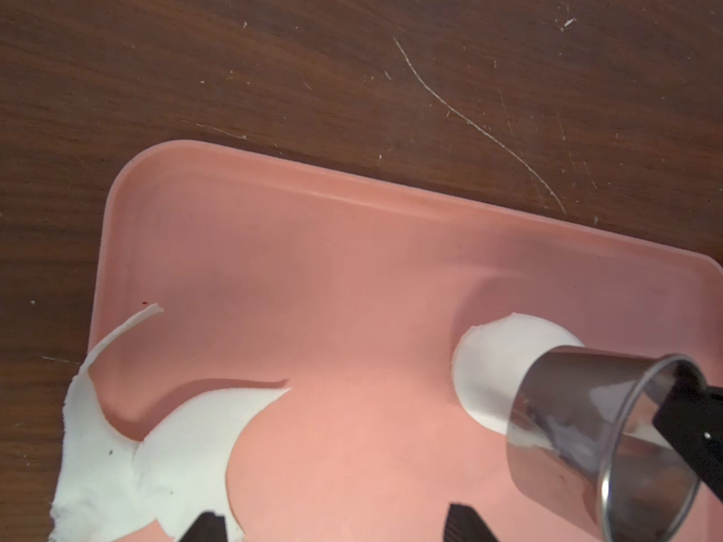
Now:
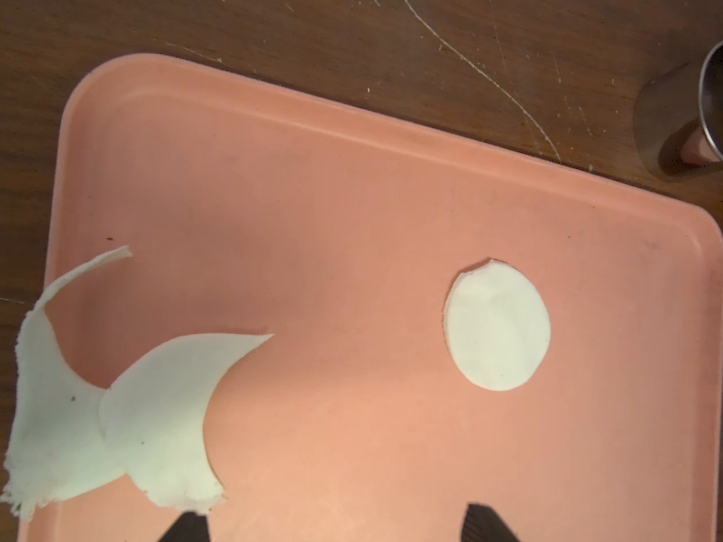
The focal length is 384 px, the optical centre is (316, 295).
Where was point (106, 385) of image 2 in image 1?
[140, 438]
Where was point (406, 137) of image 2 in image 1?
[415, 199]
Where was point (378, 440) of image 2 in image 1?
[389, 487]
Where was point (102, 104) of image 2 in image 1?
[140, 182]
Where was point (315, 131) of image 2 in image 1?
[330, 196]
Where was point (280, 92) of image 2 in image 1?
[298, 164]
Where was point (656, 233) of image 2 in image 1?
[663, 281]
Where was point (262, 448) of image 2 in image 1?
[280, 494]
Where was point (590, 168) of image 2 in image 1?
[596, 219]
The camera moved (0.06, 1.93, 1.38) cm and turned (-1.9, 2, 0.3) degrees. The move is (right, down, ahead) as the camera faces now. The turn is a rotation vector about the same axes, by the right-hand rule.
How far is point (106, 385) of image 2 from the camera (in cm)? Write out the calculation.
Same point in image 1: (140, 438)
Lens distortion: small, but non-square pixels can throw off triangulation
Depth ≈ 15.4 cm
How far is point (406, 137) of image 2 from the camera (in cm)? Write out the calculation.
Same point in image 1: (415, 199)
Lens distortion: small, but non-square pixels can throw off triangulation
Depth ≈ 19.7 cm
